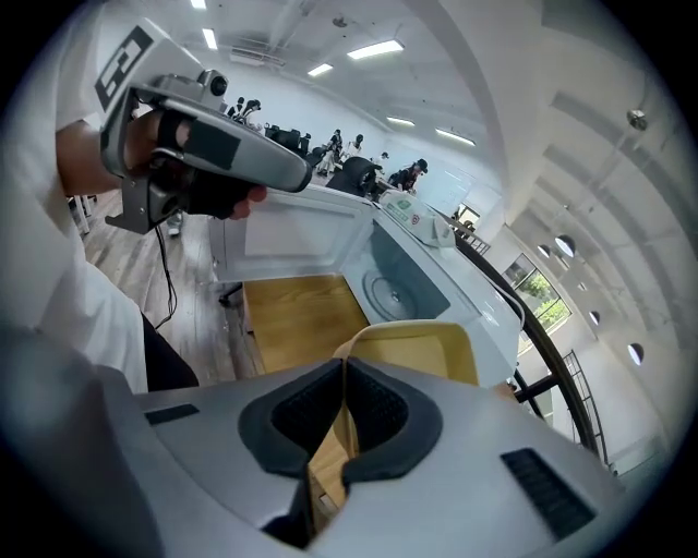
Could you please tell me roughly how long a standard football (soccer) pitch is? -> About 105 metres.
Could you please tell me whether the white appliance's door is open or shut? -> The white appliance's door is open.
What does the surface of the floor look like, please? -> The floor has a greyish wood-plank pattern.
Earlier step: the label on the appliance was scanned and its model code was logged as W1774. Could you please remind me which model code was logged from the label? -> The model code was W1774.
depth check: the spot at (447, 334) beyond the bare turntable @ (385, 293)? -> No
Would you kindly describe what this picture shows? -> A gripper holds a yellow container in front of a white microwave, beside a person in a white top holding another gripper device, in a bright room with more people in the background.
